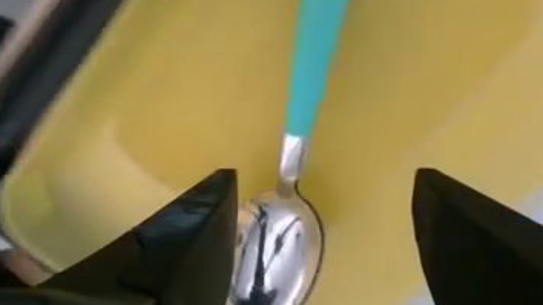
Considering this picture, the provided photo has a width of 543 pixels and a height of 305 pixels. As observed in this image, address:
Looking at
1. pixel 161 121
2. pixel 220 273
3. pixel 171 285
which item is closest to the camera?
pixel 171 285

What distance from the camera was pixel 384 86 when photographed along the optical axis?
204 mm

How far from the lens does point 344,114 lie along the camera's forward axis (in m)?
0.210

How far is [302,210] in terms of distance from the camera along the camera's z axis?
0.190 m

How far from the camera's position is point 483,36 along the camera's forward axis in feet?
0.627

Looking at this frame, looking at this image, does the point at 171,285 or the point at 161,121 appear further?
the point at 161,121

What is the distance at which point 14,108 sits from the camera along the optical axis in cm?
21.0

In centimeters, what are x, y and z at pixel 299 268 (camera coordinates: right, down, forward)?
(1.1, 4.4, 19.2)

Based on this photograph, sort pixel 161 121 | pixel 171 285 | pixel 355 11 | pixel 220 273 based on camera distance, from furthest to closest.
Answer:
1. pixel 161 121
2. pixel 355 11
3. pixel 220 273
4. pixel 171 285

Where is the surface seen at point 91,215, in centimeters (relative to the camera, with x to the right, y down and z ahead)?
(-8.4, 2.9, 23.6)

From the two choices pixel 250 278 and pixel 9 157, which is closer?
pixel 250 278

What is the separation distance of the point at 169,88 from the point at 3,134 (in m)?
0.075

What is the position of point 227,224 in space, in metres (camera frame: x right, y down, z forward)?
(-0.008, 0.013, 0.089)

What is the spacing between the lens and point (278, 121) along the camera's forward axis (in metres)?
0.210

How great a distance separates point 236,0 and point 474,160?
0.396 ft

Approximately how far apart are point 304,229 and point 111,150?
9.5 cm

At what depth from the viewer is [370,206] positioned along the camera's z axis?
0.743 feet

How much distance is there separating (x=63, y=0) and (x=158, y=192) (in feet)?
0.299

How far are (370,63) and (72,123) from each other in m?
0.129

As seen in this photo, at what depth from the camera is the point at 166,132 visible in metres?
0.215

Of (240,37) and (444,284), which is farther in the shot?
(240,37)

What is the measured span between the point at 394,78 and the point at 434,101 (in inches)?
0.77

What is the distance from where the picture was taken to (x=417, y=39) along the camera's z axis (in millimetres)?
194
